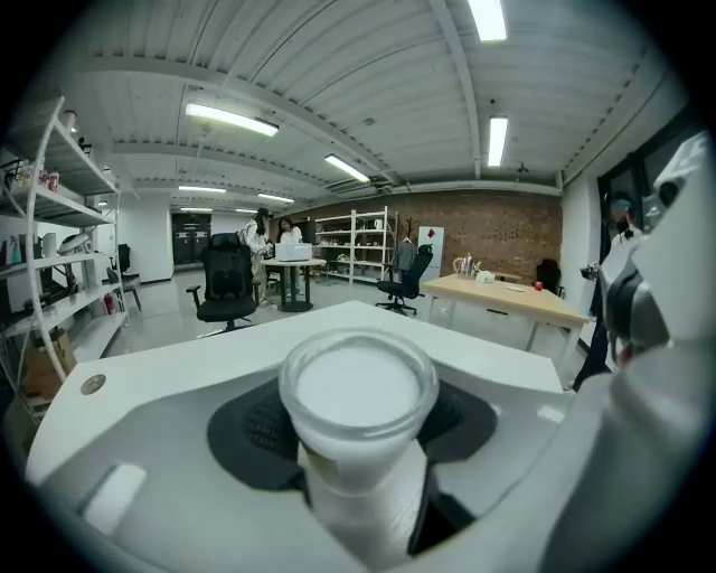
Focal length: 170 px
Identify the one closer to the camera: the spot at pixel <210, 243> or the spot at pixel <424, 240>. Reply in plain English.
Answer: The spot at pixel <210, 243> is in front.
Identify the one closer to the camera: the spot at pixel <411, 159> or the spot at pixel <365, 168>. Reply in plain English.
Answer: The spot at pixel <411, 159> is in front.
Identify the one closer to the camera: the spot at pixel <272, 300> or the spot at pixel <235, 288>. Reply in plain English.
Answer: The spot at pixel <235, 288> is in front.
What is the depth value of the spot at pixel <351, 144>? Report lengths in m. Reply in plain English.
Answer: Around 2.12 metres.
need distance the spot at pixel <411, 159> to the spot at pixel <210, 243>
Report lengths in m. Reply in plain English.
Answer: Estimated: 3.29 metres.
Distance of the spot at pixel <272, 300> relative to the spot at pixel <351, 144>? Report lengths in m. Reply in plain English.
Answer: About 2.74 metres.
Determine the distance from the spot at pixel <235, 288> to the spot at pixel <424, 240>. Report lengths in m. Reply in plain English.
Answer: About 3.05 metres, straight-line.
